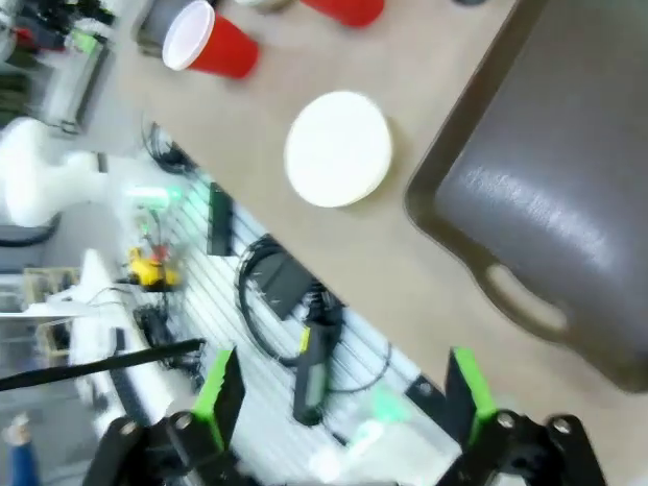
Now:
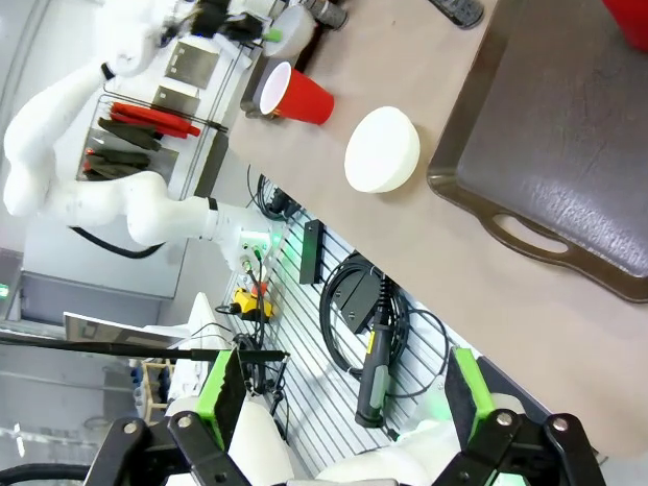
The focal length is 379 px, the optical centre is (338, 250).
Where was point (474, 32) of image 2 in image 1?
[473, 14]
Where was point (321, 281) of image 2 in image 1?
[234, 254]
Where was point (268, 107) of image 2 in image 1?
[178, 60]
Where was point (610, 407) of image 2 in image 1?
hidden
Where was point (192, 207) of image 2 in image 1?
[79, 172]
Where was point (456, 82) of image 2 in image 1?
[444, 73]
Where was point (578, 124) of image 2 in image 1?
[600, 182]
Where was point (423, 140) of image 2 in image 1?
[394, 139]
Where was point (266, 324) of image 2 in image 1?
[169, 293]
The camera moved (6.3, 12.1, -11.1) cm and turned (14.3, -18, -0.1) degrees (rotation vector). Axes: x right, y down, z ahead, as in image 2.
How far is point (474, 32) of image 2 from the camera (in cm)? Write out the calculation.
In image 1: (473, 14)
Lens distortion: too large to triangulate
Depth ≈ 42.0 cm
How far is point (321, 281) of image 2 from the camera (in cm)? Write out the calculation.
In image 1: (234, 254)
Lens distortion: small
With the camera's turn undone = (234, 254) rotated by (-14.3, 18, 0.1) degrees = (355, 350)
Disparity in y = 350 − 281 = 69 px
Pixels from centre = 350 − 250 = 100 px
Depth = (focal length × move down − pixels from centre × move ahead) ÷ disparity = (379 × 12.1 − 100 × (-11.1)) ÷ 69 = (4585.9 − (-1110)) ÷ 69 = 5695.9 ÷ 69 = 82.5 cm
